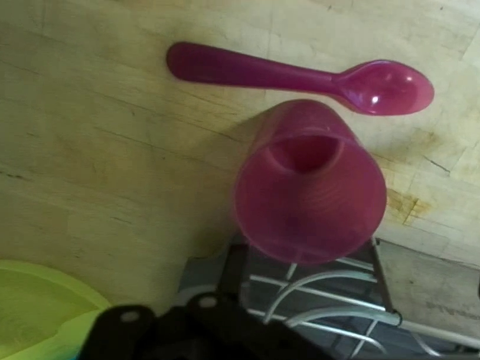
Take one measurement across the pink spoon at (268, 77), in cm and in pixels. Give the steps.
True span ≈ 16.2 cm
Endpoints: (168, 68), (434, 92)
Span in the image = √((434 − 168)² + (92 − 68)²) = 267 px
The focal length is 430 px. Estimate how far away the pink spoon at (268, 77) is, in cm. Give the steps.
Depth = focal length × true span / span in the image = 430 × 16.2 / 267 = 26.1 cm
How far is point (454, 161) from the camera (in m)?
0.293
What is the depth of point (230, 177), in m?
0.300
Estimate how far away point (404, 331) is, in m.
0.314
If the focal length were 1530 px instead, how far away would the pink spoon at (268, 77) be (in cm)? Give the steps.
Depth = focal length × true span / span in the image = 1530 × 16.2 / 267 = 92.8 cm
